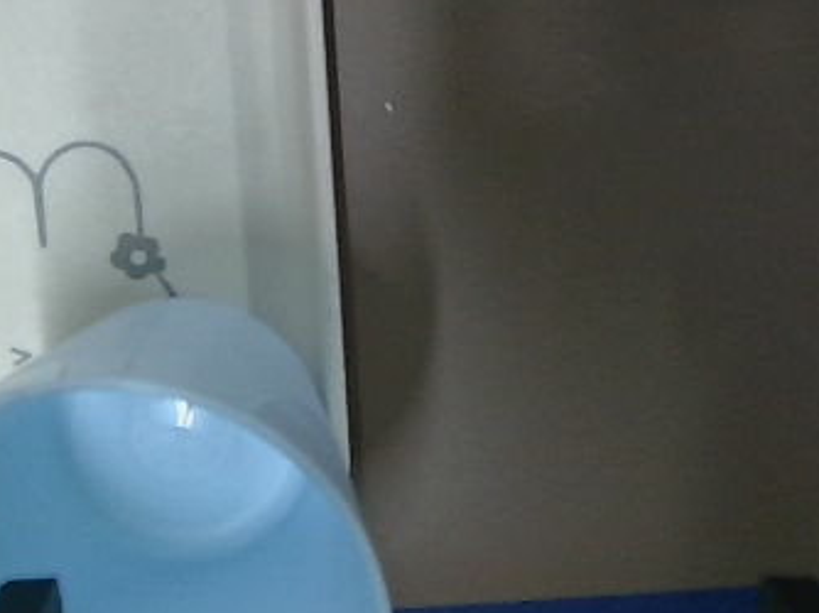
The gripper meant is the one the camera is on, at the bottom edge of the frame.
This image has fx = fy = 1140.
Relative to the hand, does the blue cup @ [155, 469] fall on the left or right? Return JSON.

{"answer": "left"}

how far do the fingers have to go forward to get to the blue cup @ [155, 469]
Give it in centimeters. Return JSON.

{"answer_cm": 5.5}

